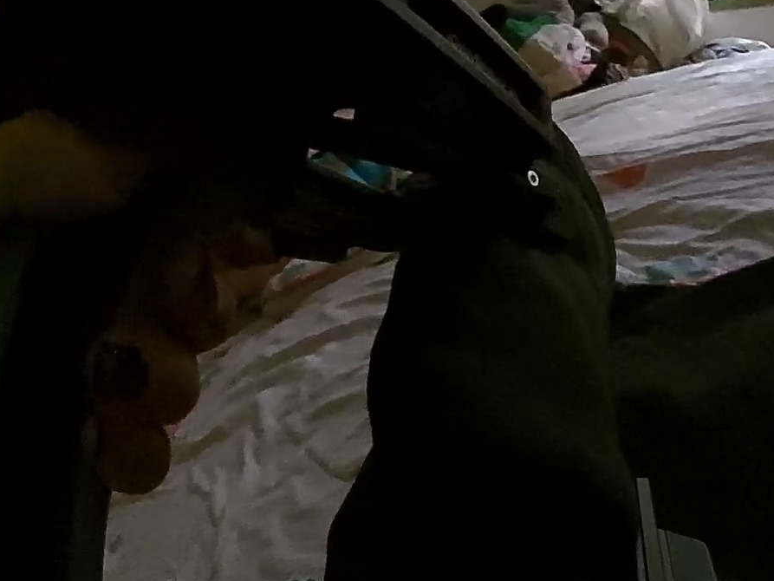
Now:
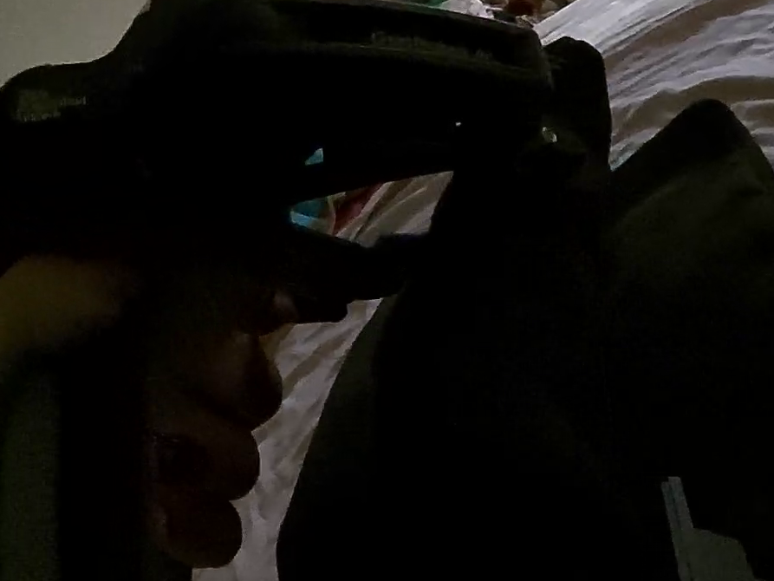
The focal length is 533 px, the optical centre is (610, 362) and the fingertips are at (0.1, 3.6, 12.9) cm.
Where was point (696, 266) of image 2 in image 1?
out of view
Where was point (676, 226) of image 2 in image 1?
out of view
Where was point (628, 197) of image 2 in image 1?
[733, 302]
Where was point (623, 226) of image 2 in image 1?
[730, 328]
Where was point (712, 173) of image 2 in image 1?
out of view
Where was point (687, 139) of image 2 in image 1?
out of view
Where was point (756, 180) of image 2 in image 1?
out of view
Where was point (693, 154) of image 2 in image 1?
out of view
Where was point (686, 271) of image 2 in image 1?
out of view
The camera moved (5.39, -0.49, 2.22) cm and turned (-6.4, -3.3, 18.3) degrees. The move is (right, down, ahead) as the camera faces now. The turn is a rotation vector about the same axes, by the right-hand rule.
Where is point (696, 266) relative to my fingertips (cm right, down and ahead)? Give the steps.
Same point in image 1: out of view, so can't triangulate
Estimated depth ≈ 16.2 cm
Right of the camera = (x − centre x) × depth ÷ focal length = (696 − 610) × 16.2 ÷ 533 = 2.6 cm
Down from the camera = (y − centre y) × depth ÷ focal length = (266 − 362) × 16.2 ÷ 533 = -2.9 cm
Offset = (right, down, depth) − fingertips = (2.6, -2.9, 16.2) − (0.1, 3.6, 12.9) = (2.5, -6.5, 3.3) cm
Between the fingers? no
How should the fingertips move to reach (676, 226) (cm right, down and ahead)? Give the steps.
Same point in image 1: out of view, so can't triangulate
Estimated depth ≈ 18.4 cm
Right of the camera = (x − centre x) × depth ÷ focal length = (676 − 610) × 18.4 ÷ 533 = 2.3 cm
Down from the camera = (y − centre y) × depth ÷ focal length = (226 − 362) × 18.4 ÷ 533 = -4.7 cm
Offset = (right, down, depth) − fingertips = (2.3, -4.7, 18.4) − (0.1, 3.6, 12.9) = (2.2, -8.3, 5.5) cm
Between the fingers? no
